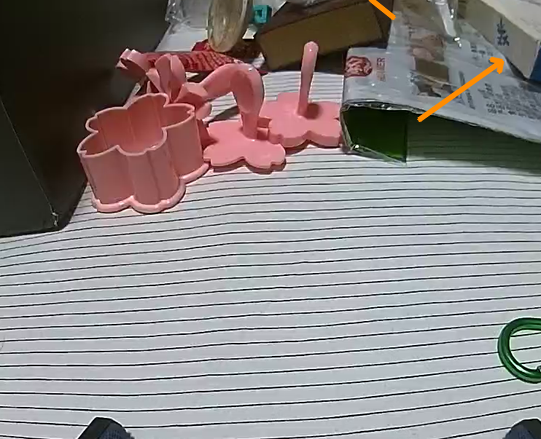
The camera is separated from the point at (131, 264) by 15 centimetres.
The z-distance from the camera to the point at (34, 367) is 13 centimetres.
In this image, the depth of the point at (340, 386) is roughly 12 centimetres.
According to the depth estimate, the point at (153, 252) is 16 centimetres from the camera.
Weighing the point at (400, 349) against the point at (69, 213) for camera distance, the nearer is the point at (400, 349).
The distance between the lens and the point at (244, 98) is 19 centimetres.
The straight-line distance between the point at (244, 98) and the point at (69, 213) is 9 centimetres.
